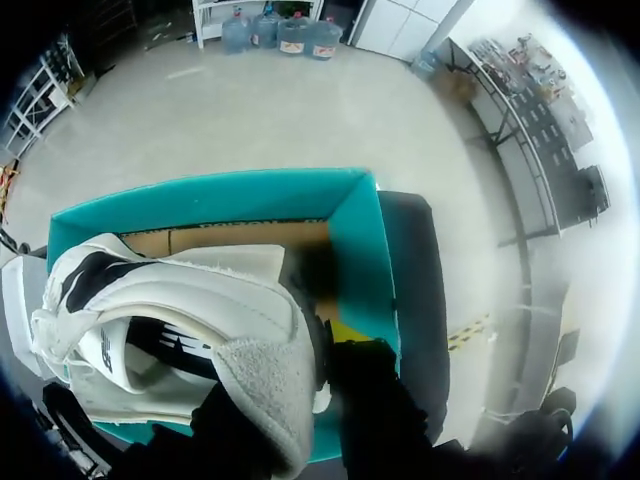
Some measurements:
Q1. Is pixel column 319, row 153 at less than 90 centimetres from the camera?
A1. No.

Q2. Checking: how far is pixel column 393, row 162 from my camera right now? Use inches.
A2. That's 52.8 inches.

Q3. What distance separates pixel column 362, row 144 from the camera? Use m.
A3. Estimated at 1.314 metres.

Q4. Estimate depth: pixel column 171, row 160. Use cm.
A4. Close to 104.1 centimetres.

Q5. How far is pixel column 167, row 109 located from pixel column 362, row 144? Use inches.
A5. roughly 59.5 inches

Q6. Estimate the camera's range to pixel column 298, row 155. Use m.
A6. I'd say 1.202 metres.

